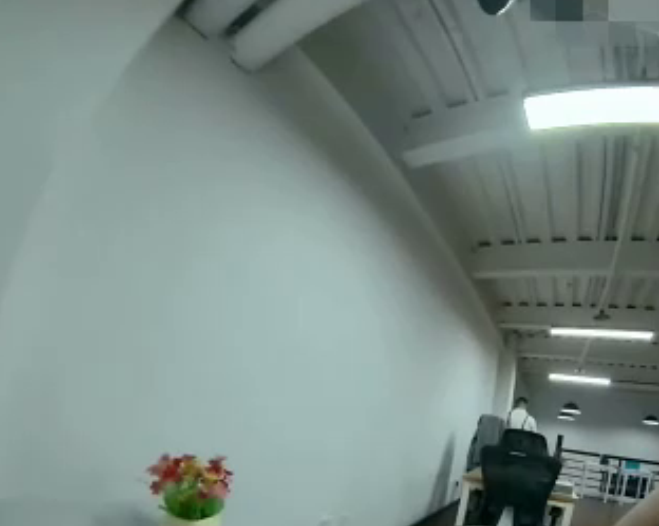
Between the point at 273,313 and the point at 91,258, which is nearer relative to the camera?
the point at 91,258

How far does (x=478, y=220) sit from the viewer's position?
274.5cm

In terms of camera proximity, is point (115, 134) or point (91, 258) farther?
point (115, 134)

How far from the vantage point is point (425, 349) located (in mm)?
2229

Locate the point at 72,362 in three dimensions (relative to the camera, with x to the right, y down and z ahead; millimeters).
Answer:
(-690, 218, 692)

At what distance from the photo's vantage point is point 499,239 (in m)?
2.863

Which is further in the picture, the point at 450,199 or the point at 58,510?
the point at 450,199

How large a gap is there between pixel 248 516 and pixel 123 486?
53.3 cm

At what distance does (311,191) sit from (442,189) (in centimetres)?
141.6

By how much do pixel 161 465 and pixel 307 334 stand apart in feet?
3.082

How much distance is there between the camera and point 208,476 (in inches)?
18.65

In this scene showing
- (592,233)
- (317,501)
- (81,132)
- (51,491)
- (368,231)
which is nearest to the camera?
(51,491)

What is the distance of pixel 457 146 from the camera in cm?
188.5

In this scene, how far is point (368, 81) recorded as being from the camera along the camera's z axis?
1887 mm

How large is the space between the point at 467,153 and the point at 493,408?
3483 mm

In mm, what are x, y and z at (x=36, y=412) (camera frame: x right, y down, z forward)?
(-758, 320, 583)

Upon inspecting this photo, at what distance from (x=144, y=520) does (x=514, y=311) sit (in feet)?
13.975

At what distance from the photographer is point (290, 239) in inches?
54.53

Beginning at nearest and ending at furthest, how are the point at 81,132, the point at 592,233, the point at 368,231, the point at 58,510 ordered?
the point at 58,510, the point at 81,132, the point at 368,231, the point at 592,233

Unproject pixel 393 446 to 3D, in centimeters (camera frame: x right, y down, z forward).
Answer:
(43.1, 117.4, 180.7)

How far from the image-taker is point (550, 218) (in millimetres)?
2404

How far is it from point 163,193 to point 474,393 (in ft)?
11.069

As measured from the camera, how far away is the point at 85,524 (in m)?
0.380
